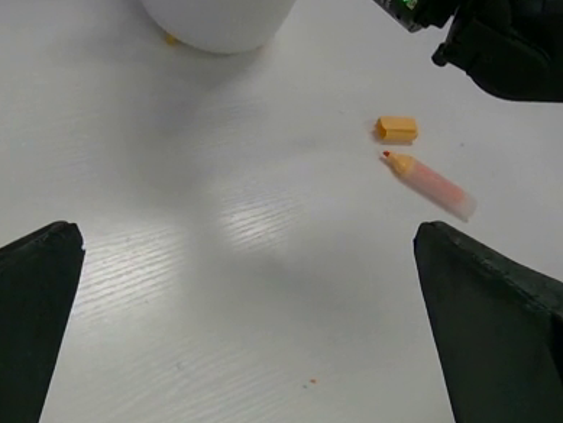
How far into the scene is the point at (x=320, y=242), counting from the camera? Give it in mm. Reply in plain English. In camera coordinates, the point at (x=320, y=242) has a depth of 474 millimeters.
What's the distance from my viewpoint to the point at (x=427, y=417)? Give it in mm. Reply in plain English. The distance from the camera to the point at (x=427, y=417) is 441 millimeters.
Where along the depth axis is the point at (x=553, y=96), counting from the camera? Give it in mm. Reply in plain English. The distance between the lens and the point at (x=553, y=96) is 316 millimeters.
